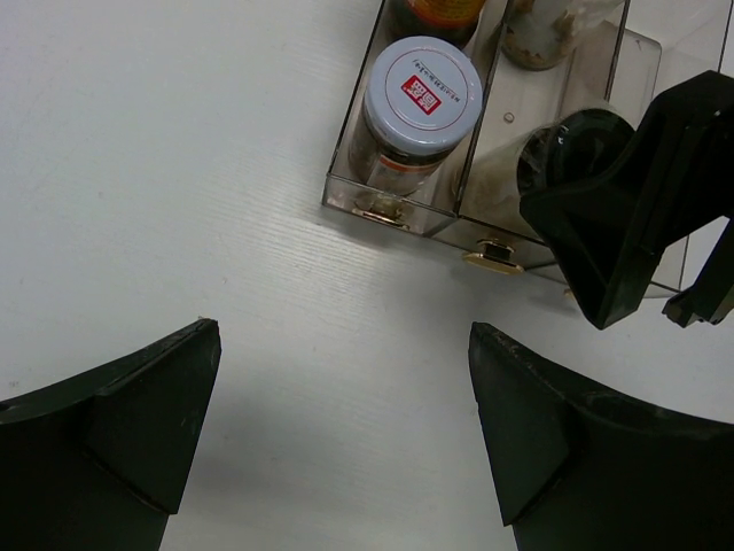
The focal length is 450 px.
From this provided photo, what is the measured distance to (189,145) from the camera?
30.8cm

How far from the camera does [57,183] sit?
0.961ft

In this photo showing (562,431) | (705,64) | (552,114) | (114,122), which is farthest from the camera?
(705,64)

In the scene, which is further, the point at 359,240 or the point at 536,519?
the point at 359,240

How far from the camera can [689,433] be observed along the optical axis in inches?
2.16

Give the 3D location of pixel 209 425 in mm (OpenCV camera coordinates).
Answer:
(-98, 95, 294)

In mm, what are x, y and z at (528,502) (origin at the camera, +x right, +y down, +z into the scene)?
(37, 48, 97)

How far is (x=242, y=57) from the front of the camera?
0.32m

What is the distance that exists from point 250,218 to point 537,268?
0.672 feet

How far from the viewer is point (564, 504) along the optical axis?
80mm

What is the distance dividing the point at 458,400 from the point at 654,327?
0.558 feet

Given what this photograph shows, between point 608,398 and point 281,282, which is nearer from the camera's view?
point 608,398

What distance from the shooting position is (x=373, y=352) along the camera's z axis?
1.034ft

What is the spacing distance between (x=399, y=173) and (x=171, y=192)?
155 mm

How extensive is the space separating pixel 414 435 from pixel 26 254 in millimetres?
283

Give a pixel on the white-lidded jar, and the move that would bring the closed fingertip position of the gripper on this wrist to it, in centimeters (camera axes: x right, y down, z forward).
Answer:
(422,98), offset (3.8, -11.0, 8.2)

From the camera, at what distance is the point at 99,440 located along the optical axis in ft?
0.27

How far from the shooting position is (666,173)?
0.13 metres
